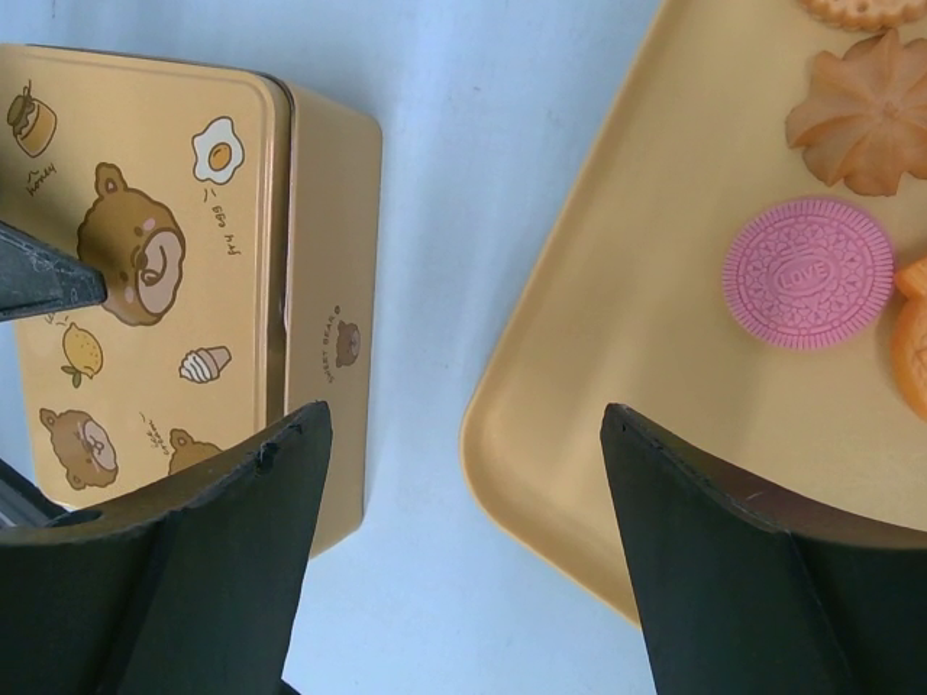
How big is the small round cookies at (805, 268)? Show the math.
Real size ≈ 4.3 cm
Edges: (775, 207), (841, 339)
Apparent size = √((841 - 775)² + (339 - 207)²) = 148 px
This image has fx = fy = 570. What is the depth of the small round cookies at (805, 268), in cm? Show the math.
Distance from the camera = focal length × real size / apparent size = 570 × 4.3 / 148 = 16.6 cm
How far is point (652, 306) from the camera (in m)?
0.19
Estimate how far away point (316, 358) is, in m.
0.21
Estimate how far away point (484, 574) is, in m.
0.23
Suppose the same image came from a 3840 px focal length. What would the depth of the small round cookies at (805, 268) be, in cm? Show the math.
Distance from the camera = focal length × real size / apparent size = 3840 × 4.3 / 148 = 111.6 cm
